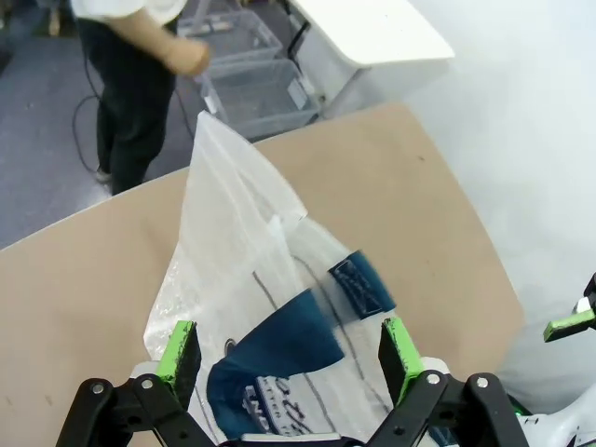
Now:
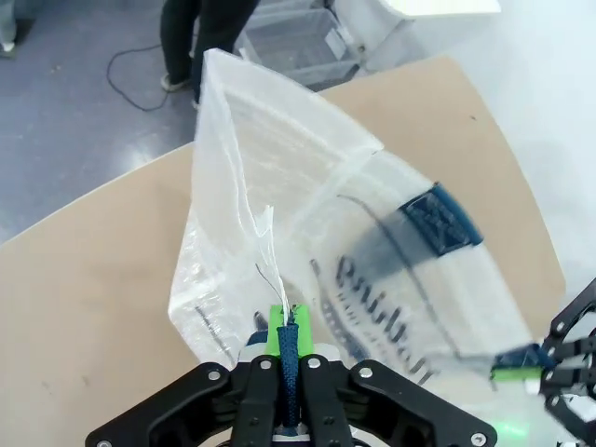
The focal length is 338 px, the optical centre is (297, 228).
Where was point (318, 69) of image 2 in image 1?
[279, 118]
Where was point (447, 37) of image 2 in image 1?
[403, 84]
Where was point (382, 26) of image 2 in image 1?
[341, 75]
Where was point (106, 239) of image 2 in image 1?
[74, 268]
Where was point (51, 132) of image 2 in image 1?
[21, 171]
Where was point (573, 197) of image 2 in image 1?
[530, 230]
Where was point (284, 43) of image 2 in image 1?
[248, 92]
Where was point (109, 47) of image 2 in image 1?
[80, 90]
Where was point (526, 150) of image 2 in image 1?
[482, 189]
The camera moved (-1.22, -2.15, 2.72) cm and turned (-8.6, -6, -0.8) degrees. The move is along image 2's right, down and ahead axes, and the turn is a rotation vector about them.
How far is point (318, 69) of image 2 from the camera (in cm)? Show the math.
Same point in image 1: (279, 118)
Lens distortion: too large to triangulate
Depth ≈ 137.1 cm
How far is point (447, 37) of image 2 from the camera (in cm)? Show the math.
Same point in image 1: (403, 84)
Lens distortion: too large to triangulate
Depth ≈ 112.5 cm
